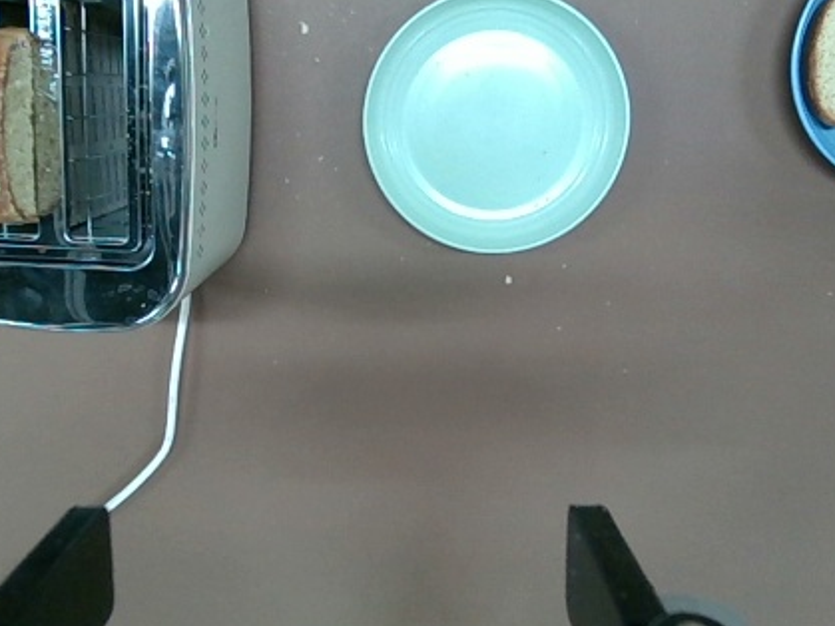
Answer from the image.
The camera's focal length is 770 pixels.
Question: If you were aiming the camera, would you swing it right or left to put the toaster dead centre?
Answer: Left

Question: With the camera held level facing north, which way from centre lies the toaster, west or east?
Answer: West

